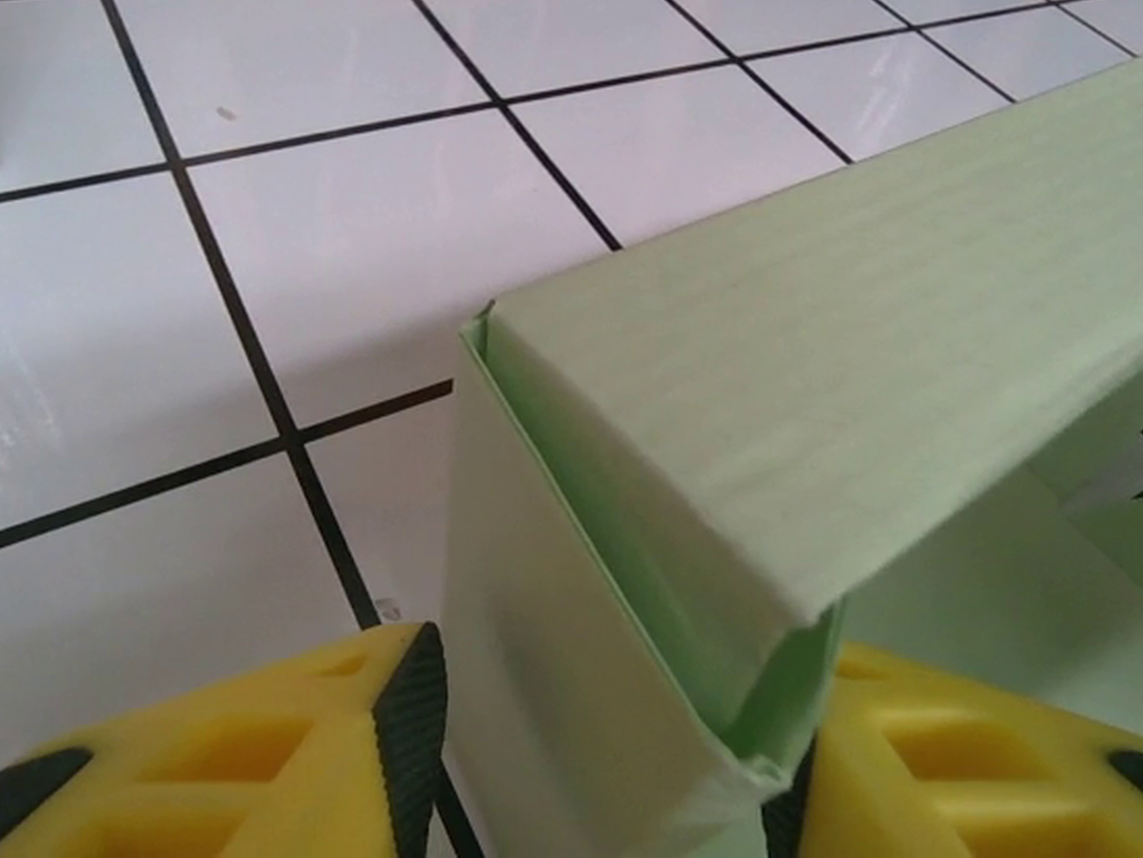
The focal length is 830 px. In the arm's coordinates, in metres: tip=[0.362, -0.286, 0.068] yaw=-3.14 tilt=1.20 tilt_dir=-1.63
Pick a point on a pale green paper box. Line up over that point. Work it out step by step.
Pale green paper box: pixel (721, 419)
Where the gripper would land: (597, 662)
Error right in the picture ≈ 0.002 m
Error up in the picture ≈ 0.002 m
Picture right, in the arm's axes = (cos(yaw), sin(yaw)) = (cos(-3.14), sin(-3.14)) = (-1.000, -0.002)
Picture up, in the arm's axes = (-sin(yaw), cos(yaw)) = (0.002, -1.000)
Move = error right · picture right + error up · picture up = 0.002 · (-1.000, -0.002) + 0.002 · (0.002, -1.000) = (-0.002, -0.002) m
Target = tip + move = (0.362, -0.286) + (-0.002, -0.002) = (0.360, -0.288) m
Distance to move = √((-0.002)² + (-0.002)²) = 0.003 m
Already lined up (within 0.02 m)? 0.003 < 0.02, so yes
